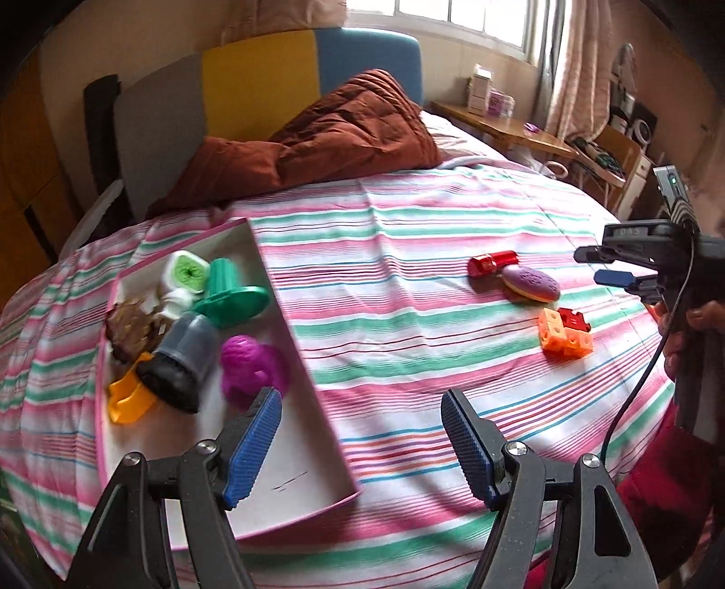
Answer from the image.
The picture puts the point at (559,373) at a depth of 8 in.
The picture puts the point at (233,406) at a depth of 7 in.
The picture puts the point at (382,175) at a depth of 17 in.
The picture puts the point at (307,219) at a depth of 13 in.
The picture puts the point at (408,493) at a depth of 6 in.
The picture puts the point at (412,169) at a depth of 18 in.
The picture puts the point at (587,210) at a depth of 17 in.
